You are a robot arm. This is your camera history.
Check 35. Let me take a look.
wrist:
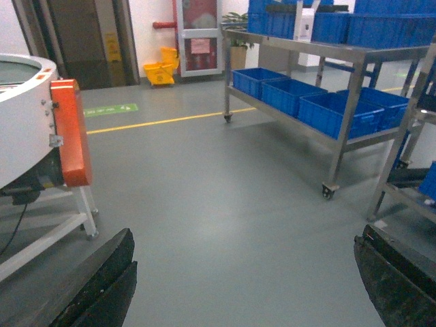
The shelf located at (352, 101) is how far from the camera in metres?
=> Depth: 1.44 meters.
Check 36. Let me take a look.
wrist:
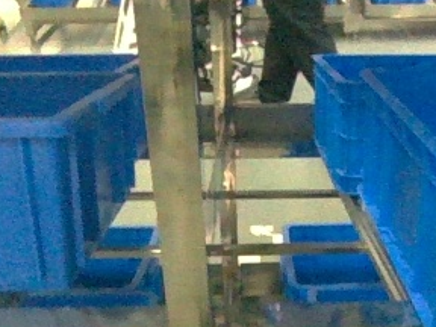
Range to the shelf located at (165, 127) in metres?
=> Depth: 0.47 meters.
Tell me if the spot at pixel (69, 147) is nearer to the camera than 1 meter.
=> yes
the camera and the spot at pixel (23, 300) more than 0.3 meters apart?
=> yes
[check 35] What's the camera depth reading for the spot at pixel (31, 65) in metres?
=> Depth: 1.47 meters.
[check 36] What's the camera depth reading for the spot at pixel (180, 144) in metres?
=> The depth is 0.47 meters.
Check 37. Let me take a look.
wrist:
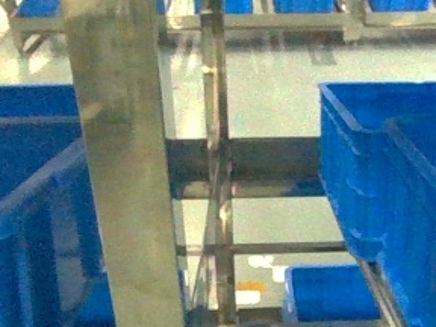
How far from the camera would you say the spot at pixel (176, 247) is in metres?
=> It's 0.32 meters away.
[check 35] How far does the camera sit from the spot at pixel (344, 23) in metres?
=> It's roughly 1.69 meters from the lens.
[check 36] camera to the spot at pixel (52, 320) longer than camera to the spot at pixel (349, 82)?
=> no
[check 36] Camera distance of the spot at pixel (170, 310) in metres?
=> About 0.54 meters from the camera.
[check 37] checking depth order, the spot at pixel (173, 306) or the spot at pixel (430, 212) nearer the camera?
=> The spot at pixel (173, 306) is the nearer one.
